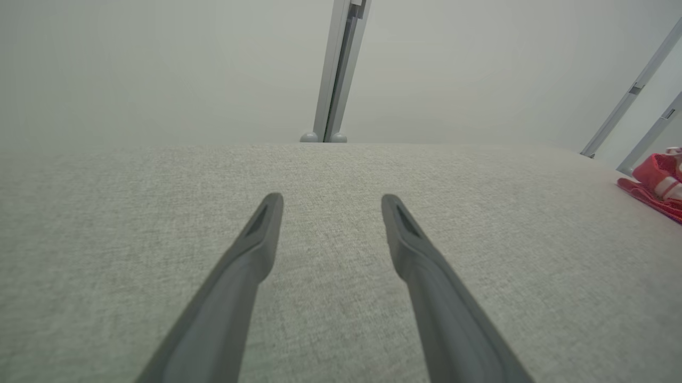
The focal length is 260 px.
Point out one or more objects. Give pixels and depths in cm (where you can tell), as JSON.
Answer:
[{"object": "garment", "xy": [658, 178]}, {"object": "metal post", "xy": [335, 69], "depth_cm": 52.3}]

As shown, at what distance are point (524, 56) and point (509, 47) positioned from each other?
70 millimetres

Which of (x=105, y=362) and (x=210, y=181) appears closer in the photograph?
(x=105, y=362)

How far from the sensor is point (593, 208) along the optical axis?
0.760ft

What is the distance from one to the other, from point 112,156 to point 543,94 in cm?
99.0

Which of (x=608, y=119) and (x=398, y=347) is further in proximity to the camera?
(x=608, y=119)

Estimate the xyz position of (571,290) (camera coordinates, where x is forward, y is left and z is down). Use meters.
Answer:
(0.146, -0.132, 0.063)

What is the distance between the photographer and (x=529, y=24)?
0.61 meters

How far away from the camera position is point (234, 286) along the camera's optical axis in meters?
0.07

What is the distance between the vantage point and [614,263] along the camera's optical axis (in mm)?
172

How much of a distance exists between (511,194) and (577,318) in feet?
0.37

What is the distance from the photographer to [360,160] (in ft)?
0.81

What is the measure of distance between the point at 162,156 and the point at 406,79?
0.52 metres

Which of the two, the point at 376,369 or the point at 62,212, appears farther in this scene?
the point at 62,212

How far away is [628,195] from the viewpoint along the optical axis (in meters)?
0.27

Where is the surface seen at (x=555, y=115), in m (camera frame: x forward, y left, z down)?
(0.837, -0.695, -0.215)

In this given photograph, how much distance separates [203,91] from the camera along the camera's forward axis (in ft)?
1.50

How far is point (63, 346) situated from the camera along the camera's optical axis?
0.286 ft
